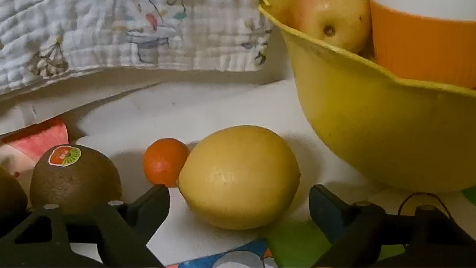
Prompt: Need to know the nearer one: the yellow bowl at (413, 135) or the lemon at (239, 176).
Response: yellow bowl

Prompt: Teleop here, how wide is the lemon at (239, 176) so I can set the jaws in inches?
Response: 2.4

